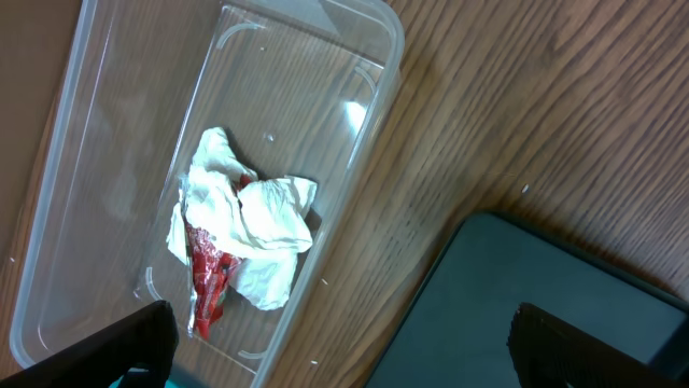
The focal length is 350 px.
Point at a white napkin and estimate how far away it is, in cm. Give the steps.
Pixel: (259, 232)
Edge pixels: (188, 187), (299, 253)
Size in the image = √((299 − 188)² + (253 − 187)²) = 129 px
Actual size ≈ 9.9 cm
Distance = focal length × actual size ÷ size in the image = 350 × 9.9 ÷ 129 = 26.9 cm
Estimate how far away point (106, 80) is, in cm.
23.2
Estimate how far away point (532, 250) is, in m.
0.239
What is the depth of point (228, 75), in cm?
29.0
